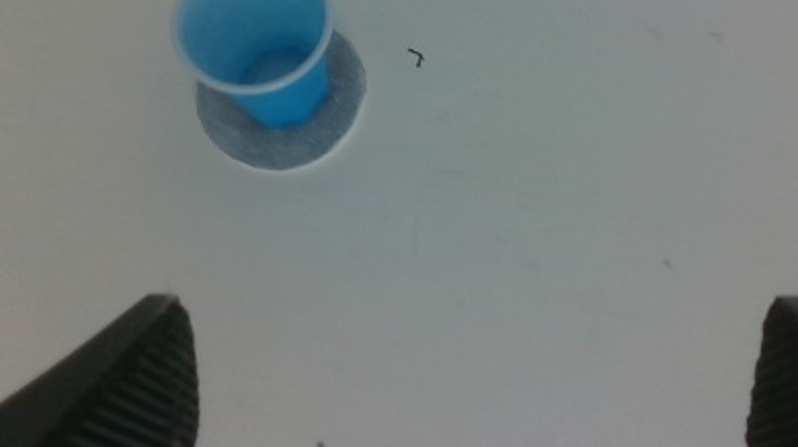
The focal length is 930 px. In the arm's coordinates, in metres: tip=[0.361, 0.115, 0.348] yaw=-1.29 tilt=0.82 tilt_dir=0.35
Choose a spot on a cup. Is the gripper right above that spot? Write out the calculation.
Cup: at (257, 35)
Spot straight below the gripper: below the picture
Gap right in the picture ≈ -0.116 m
Gap up in the picture ≈ 0.222 m
Picture right, in the arm's axes = (cos(yaw), sin(yaw)) = (cos(-1.29), sin(-1.29)) = (0.277, -0.961)
Picture up, in the arm's axes = (-sin(yaw), cos(yaw)) = (0.961, 0.277)
Move = gap right × picture right + gap up × picture up = -0.116 × (0.277, -0.961) + 0.222 × (0.961, 0.277) = (0.181, 0.173) m
New position = tip + move = (0.361, 0.115) + (0.181, 0.173) = (0.542, 0.288) m
Length of the move = √(0.181² + 0.173²) = 0.250 m
Lined up (within 0.02 m)? 0.250 ≥ 0.02, so no
